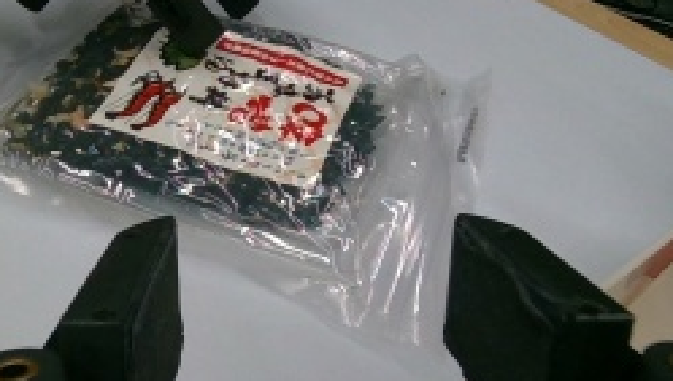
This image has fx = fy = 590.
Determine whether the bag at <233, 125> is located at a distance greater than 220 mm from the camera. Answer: yep
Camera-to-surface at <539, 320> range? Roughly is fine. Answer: 75 mm
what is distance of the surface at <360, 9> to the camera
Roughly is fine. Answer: 436 mm
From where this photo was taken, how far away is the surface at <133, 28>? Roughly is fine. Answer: 340 mm
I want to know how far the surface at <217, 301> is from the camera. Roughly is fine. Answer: 250 mm
